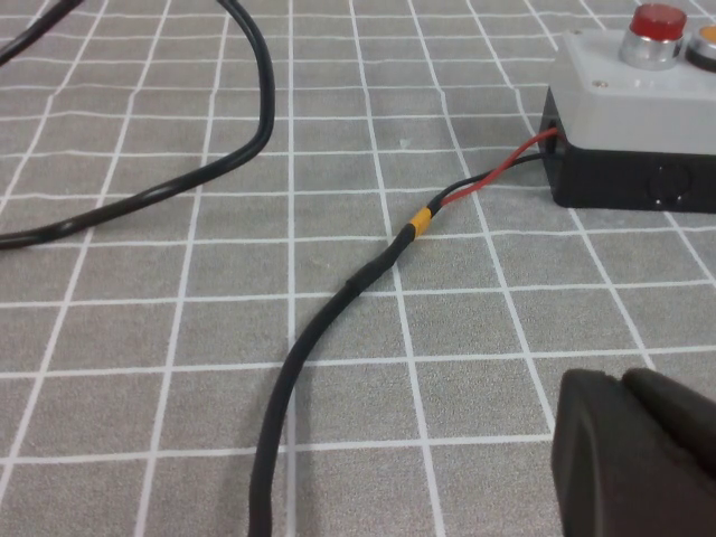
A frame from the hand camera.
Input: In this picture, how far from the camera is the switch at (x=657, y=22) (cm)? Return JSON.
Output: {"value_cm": 31.5}
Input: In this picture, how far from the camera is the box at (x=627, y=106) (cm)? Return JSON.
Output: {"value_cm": 31.7}
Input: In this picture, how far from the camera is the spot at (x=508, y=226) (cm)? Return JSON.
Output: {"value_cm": 34.4}
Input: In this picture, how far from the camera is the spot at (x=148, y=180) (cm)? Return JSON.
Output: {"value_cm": 37.1}
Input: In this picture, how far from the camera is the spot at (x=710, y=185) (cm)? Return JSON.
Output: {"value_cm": 34.2}
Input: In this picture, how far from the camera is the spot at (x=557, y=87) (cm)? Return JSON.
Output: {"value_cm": 34.3}
